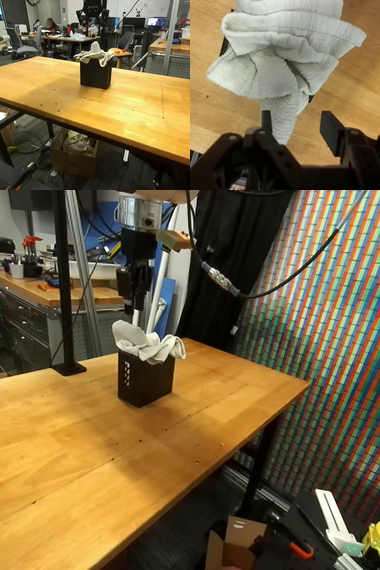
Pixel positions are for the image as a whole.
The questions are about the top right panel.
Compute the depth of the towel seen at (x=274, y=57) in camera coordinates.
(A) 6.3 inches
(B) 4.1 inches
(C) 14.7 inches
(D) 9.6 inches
D
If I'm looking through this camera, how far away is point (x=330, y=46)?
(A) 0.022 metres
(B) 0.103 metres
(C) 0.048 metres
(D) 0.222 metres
D
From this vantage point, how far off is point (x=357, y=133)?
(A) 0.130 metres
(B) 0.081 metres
A
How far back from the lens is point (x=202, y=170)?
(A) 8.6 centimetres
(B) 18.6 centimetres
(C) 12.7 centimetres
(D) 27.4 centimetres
A
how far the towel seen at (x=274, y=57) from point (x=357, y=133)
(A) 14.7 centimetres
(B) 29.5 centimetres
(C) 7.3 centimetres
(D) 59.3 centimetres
A
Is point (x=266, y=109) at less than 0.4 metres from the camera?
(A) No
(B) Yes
B
